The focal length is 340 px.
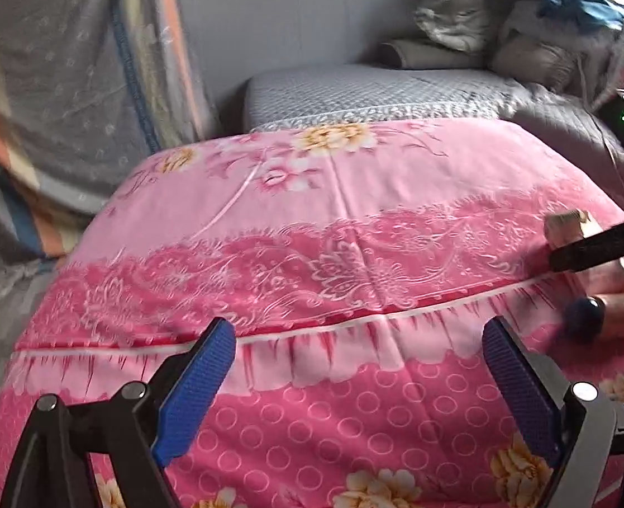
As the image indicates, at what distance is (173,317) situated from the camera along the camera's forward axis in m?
0.272

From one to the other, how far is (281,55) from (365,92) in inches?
30.56

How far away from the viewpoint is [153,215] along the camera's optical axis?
0.402 meters

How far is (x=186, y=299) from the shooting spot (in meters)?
0.286

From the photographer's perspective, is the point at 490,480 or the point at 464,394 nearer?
the point at 490,480

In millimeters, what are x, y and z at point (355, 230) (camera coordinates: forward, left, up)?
(330, -41, 23)

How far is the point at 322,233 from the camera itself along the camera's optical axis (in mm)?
332

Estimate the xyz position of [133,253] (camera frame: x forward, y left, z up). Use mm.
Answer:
(347, 200, -3)

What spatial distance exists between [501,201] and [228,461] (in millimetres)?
350

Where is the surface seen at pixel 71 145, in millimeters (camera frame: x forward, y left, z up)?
(1180, 1077, 434)

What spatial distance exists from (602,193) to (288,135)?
474 millimetres

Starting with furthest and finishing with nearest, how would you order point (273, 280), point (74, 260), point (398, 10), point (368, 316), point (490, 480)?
1. point (398, 10)
2. point (74, 260)
3. point (273, 280)
4. point (368, 316)
5. point (490, 480)

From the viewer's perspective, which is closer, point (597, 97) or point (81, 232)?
point (597, 97)

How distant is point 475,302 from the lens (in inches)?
9.54

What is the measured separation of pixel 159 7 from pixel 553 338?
1.484m

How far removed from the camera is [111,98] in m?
1.129

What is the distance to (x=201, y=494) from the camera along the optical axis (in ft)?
0.515

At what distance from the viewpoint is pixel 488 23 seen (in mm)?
1474

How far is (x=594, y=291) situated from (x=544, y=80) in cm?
153.6

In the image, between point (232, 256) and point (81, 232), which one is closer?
point (232, 256)

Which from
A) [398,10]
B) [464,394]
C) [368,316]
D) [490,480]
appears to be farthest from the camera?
[398,10]

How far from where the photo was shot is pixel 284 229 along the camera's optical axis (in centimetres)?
34.6

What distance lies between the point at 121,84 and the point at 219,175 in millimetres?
1085
